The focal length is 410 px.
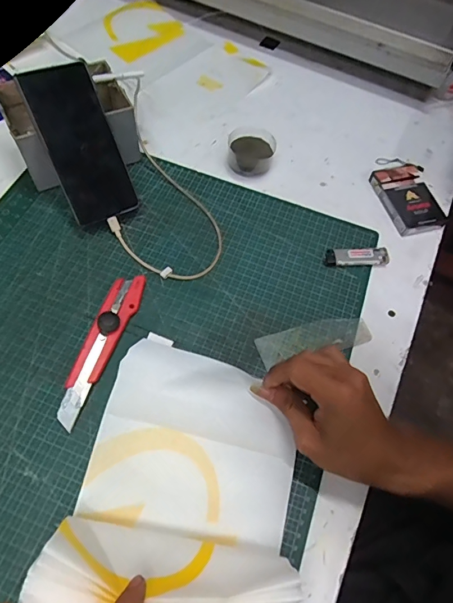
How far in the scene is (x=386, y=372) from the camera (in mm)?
431

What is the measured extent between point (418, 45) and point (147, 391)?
60.5 centimetres

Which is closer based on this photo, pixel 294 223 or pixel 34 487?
pixel 34 487

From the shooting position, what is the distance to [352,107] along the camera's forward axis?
2.099 feet

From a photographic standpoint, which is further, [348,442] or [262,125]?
[262,125]

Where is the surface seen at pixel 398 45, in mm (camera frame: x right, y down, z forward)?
(251, -375, 594)

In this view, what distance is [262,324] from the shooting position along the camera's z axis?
1.448 ft

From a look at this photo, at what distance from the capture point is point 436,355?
1.157 metres

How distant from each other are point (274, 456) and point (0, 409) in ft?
0.848

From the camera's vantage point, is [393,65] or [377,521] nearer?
[377,521]

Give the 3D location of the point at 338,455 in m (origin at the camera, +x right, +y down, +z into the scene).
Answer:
(0.090, 0.124, 0.326)

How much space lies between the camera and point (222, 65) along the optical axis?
2.202 ft

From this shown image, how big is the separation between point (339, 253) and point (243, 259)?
116 millimetres

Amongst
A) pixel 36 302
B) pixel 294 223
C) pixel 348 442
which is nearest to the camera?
pixel 348 442

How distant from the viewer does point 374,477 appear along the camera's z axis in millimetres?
324

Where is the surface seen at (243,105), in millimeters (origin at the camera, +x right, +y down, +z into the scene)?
(26, -302, 626)

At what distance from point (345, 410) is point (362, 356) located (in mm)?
133

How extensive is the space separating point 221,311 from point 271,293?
0.063m

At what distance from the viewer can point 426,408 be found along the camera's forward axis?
107.9 centimetres

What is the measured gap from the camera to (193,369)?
1.177 ft

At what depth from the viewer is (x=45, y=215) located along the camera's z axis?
0.492 m

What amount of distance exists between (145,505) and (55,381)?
0.485 feet

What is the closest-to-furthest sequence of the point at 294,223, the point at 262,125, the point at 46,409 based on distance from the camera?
the point at 46,409 → the point at 294,223 → the point at 262,125
